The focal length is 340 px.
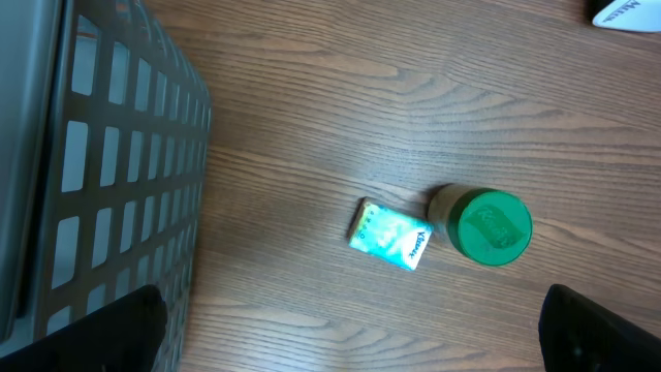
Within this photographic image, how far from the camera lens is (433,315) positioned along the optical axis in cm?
37.5

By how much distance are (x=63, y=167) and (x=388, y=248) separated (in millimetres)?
283

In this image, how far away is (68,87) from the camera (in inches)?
3.81

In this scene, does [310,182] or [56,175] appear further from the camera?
[310,182]

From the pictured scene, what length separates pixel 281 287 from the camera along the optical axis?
368 mm

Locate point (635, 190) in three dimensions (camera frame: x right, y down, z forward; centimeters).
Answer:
(34.0, 0.4, 37.2)

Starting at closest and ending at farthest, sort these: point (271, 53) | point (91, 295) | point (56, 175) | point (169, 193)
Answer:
1. point (56, 175)
2. point (91, 295)
3. point (169, 193)
4. point (271, 53)

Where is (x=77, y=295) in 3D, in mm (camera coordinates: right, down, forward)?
(-97, 41, 127)

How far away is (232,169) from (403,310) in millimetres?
243

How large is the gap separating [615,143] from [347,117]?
0.977 ft

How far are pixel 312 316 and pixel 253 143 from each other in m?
0.200

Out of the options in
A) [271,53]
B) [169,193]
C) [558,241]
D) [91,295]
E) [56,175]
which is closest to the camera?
[56,175]

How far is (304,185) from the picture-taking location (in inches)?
14.18

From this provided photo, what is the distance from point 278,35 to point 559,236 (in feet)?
1.237

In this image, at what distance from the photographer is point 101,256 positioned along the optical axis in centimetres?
14.6

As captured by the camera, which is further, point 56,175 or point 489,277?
point 489,277

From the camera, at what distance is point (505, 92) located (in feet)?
1.178

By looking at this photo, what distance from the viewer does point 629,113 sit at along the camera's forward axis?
1.197 ft

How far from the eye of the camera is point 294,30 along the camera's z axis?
348 millimetres

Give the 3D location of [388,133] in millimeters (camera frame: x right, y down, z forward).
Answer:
(61, -57, 359)

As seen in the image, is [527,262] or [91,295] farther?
[527,262]

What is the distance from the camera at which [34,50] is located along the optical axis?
83 mm

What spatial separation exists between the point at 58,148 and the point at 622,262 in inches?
19.93
